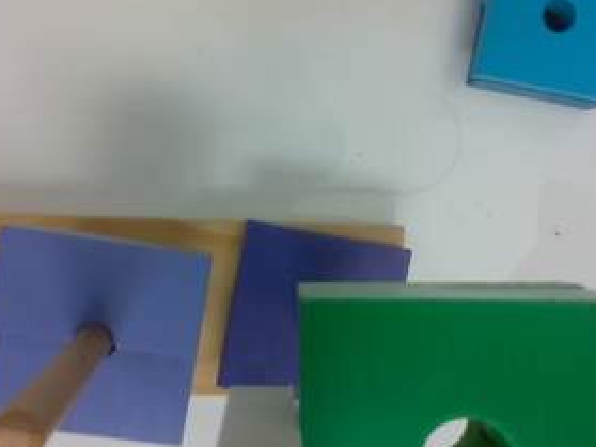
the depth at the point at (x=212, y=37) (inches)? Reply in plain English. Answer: It's 13.1 inches away.
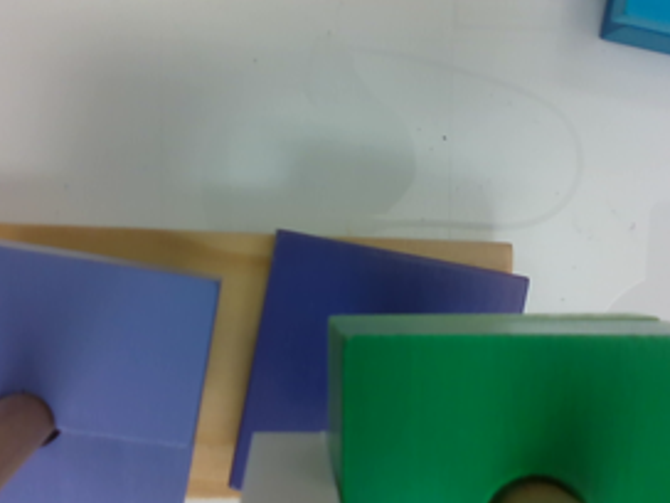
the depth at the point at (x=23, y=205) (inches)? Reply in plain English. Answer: It's 10.0 inches away.
